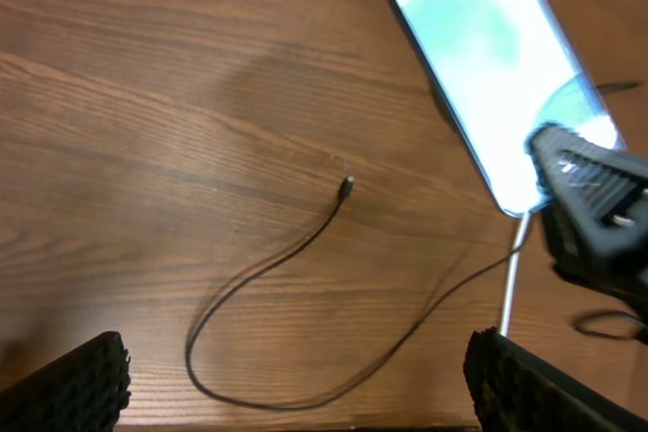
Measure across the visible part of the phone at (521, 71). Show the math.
Physical size ≈ 7.7 cm
Endpoints: (449, 113), (569, 45)
Apparent size = √((569 - 449)² + (113 - 45)²) = 138 px
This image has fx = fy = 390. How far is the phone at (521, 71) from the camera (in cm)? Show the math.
Distance from the camera = focal length · physical size / apparent size = 390 · 7.7 / 138 = 21.8 cm
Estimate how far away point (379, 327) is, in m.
0.543
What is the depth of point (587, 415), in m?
0.063
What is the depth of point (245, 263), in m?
0.461
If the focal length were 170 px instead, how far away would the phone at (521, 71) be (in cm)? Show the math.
Distance from the camera = focal length · physical size / apparent size = 170 · 7.7 / 138 = 9.5 cm
